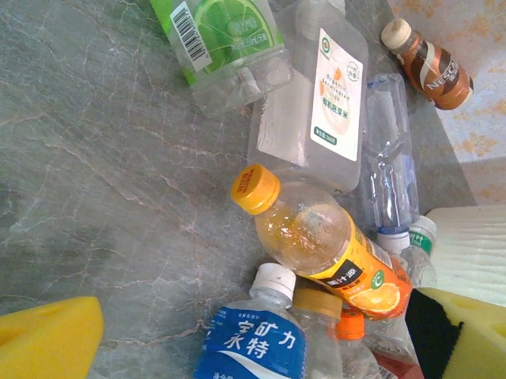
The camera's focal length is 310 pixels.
If this photo were rotated a quarter turn counterclockwise, would the green-label bottle located at (225,39) end up above or below the orange juice bottle located at (324,245)?
Answer: Below
Along the image's horizontal, which way should someone push the green-label bottle located at (225,39) to move it toward the orange juice bottle located at (324,245), left or right?
Answer: Right
